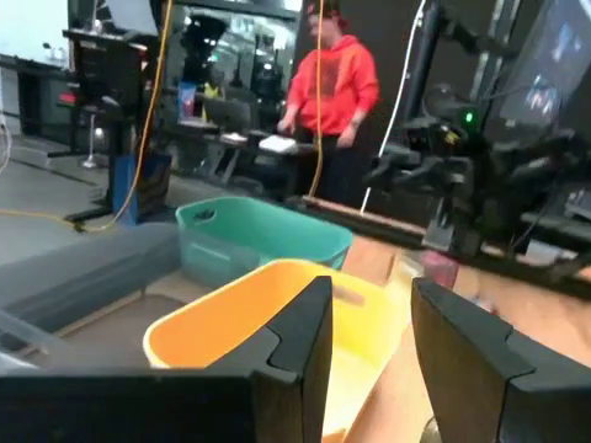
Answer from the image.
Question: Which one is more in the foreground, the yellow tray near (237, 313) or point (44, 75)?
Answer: The yellow tray near (237, 313)

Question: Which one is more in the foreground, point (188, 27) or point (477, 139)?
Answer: Point (477, 139)

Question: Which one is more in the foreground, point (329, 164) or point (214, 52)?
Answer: Point (329, 164)

